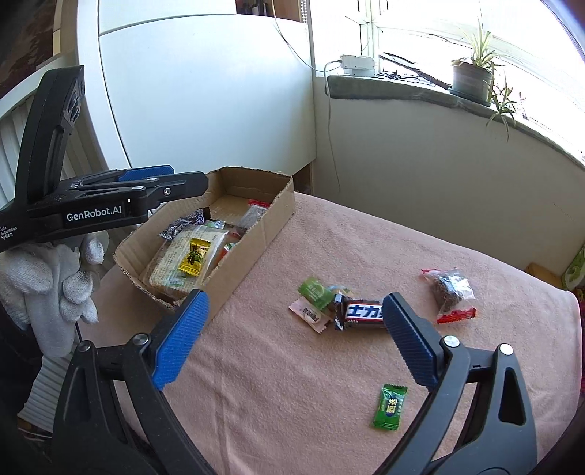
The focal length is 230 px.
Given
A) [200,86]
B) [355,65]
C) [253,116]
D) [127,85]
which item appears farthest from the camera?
[355,65]

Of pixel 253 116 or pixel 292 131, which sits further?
pixel 292 131

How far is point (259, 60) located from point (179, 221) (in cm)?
44.4

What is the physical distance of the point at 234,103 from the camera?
0.44 metres

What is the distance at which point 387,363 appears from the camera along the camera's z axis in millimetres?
184

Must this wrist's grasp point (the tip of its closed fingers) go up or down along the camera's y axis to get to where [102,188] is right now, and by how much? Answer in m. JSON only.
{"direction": "up", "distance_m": 0.061}

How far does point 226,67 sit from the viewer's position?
381mm

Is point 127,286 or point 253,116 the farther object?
point 253,116

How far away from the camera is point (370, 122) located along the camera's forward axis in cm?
62.3

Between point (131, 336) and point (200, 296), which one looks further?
point (131, 336)

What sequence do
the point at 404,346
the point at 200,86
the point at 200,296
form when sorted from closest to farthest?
1. the point at 404,346
2. the point at 200,296
3. the point at 200,86

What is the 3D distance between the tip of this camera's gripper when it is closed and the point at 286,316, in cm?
12.4

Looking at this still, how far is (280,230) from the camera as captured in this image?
345 mm

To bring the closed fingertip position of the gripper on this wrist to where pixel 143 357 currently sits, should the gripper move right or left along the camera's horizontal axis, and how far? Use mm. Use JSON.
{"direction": "left", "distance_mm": 54}

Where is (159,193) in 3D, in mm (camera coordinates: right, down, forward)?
(-84, -24, 124)

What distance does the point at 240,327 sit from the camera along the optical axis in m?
0.23

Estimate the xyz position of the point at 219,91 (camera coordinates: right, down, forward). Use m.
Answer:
(-0.157, -0.298, 0.397)

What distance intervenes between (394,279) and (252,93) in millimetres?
506

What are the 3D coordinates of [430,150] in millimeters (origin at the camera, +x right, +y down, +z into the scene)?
(413, -239, 555)

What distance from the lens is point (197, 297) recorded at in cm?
9.7

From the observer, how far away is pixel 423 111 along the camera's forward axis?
503mm

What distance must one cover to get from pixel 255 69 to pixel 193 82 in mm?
180

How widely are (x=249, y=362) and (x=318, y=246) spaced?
18.0 centimetres

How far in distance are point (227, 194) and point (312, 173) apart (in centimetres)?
51.6

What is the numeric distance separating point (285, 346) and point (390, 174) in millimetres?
649

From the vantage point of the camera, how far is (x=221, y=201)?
1.354 ft

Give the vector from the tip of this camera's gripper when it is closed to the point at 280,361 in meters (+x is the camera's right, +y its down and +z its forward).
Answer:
(-0.014, 0.094, 0.067)
